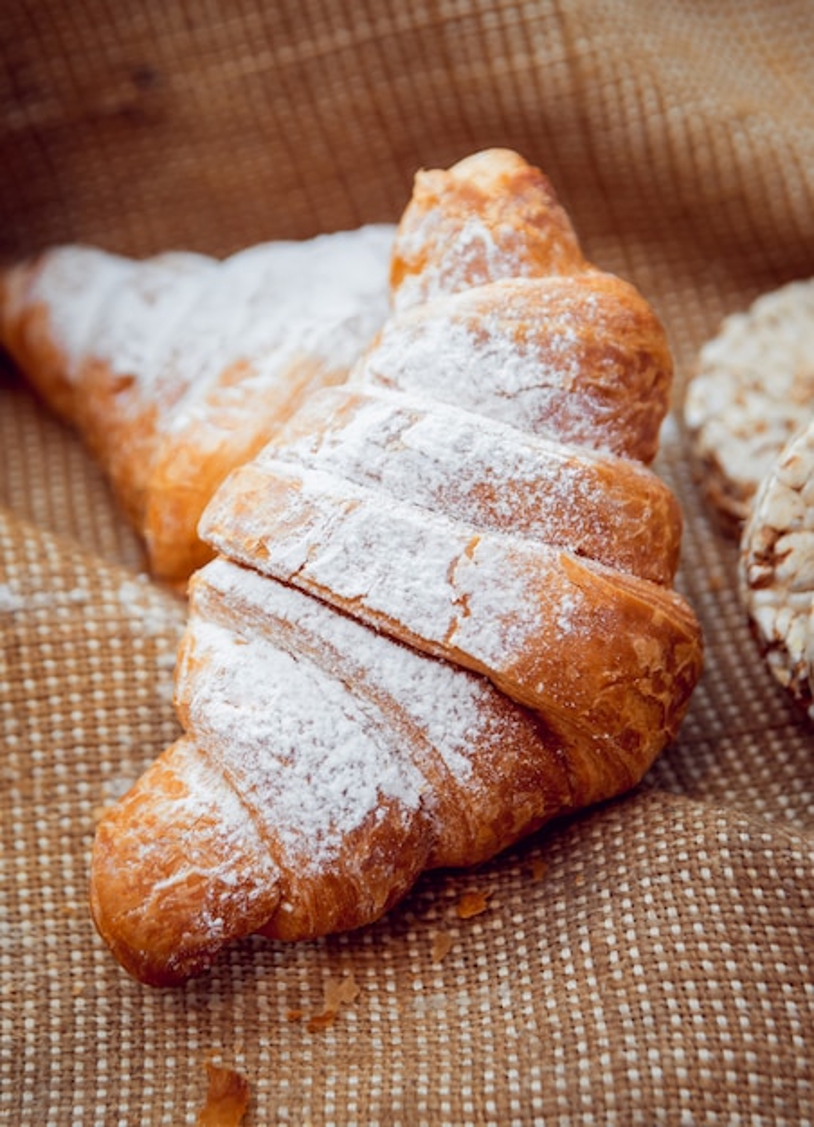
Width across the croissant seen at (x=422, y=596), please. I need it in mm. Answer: Approximately 78 mm
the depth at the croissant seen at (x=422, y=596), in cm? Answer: Approximately 26.8 cm
